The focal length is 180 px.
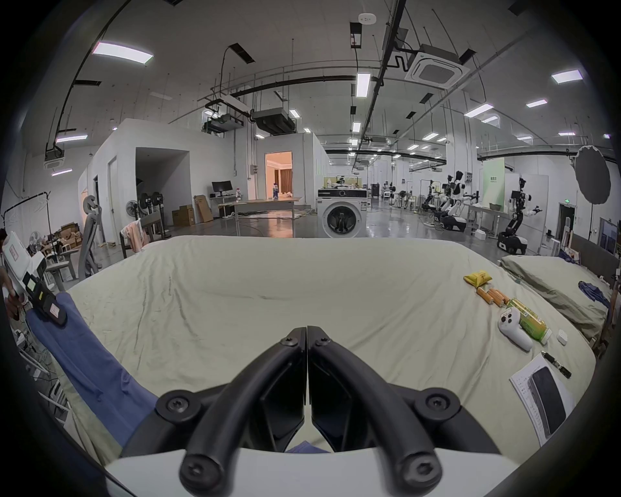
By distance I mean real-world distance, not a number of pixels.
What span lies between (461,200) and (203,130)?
27.366ft

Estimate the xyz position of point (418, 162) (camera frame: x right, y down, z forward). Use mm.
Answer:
(4745, -3810, 6611)

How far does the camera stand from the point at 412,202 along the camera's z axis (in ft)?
22.46

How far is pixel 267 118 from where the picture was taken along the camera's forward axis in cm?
492.9

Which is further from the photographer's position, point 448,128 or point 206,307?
point 448,128

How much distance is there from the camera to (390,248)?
842 millimetres

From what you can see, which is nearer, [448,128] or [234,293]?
[234,293]

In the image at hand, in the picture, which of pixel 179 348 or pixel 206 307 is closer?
pixel 179 348

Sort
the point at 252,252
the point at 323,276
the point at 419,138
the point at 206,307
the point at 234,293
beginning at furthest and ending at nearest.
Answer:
the point at 419,138 > the point at 252,252 > the point at 323,276 > the point at 234,293 > the point at 206,307

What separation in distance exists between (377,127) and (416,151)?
2.10 metres

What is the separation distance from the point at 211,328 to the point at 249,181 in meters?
7.07

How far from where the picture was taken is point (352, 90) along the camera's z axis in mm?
5534

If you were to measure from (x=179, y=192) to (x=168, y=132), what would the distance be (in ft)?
6.65

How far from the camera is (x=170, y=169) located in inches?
180.17

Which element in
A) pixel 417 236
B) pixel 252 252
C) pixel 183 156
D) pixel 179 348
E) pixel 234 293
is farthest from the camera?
pixel 183 156

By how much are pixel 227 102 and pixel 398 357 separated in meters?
5.68

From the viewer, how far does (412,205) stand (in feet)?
22.71

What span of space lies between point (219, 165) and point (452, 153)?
861.8 centimetres

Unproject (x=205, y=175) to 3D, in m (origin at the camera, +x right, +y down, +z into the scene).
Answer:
(-3.525, -2.448, 5.204)

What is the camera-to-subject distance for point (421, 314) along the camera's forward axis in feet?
1.26

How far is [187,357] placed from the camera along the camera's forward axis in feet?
0.88

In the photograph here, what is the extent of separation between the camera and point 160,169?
15.073 feet

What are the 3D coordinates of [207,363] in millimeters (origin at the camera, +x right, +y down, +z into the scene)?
(-194, 214, 265)
